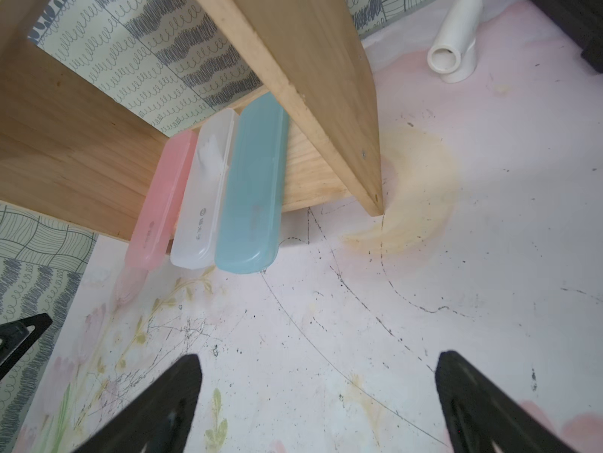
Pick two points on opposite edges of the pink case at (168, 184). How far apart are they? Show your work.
Physical size ~ 23.1 cm
Endpoints: (141, 268), (187, 130)
Size in the image = sqrt((187 - 141)**2 + (268 - 130)**2) = 145 px
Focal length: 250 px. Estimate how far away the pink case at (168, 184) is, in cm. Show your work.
Distance = focal length * physical size / size in the image = 250 * 23.1 / 145 = 39.8 cm
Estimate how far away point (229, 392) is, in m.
0.294
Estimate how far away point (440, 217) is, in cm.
24.6
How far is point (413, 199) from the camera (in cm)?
26.7
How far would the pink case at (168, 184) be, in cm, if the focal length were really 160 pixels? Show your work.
Distance = focal length * physical size / size in the image = 160 * 23.1 / 145 = 25.5 cm
